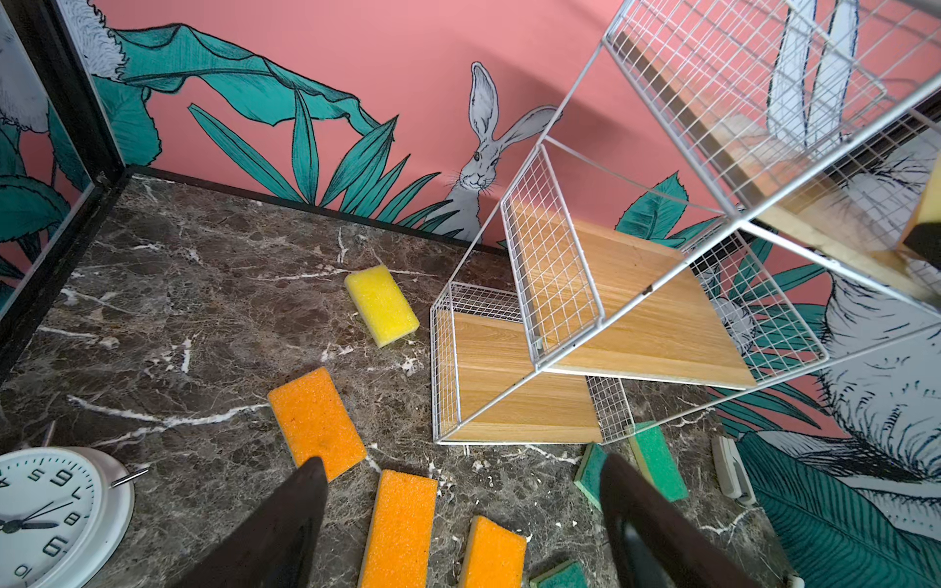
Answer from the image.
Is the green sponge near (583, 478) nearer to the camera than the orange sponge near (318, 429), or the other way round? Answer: The orange sponge.
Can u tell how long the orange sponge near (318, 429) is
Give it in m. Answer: It measures roughly 0.115 metres.
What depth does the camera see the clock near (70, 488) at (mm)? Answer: Roughly 264 millimetres.
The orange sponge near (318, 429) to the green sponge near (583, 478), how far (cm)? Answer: The distance is about 38.1 centimetres.
